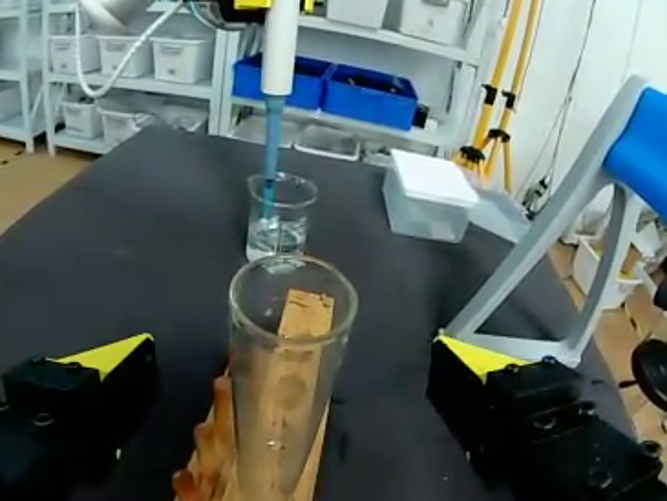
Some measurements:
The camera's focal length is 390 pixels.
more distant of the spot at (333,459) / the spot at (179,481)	the spot at (333,459)
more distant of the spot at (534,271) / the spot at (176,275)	the spot at (534,271)
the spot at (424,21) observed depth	54.7 inches
